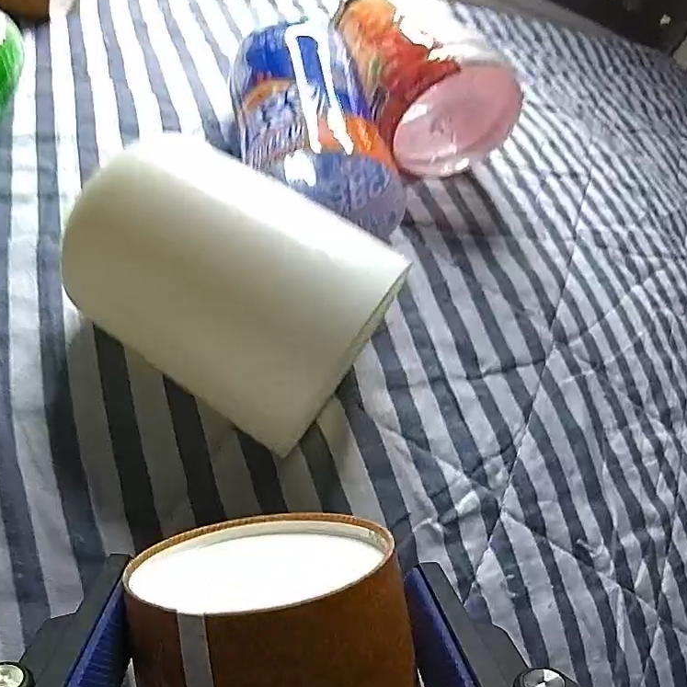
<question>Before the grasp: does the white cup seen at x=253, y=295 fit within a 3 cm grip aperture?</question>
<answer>no</answer>
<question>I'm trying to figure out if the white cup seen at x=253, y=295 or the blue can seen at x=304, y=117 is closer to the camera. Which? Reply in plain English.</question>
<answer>Looking at the white cup seen at x=253, y=295 and the blue can seen at x=304, y=117, what sits nearer the lens is the white cup.</answer>
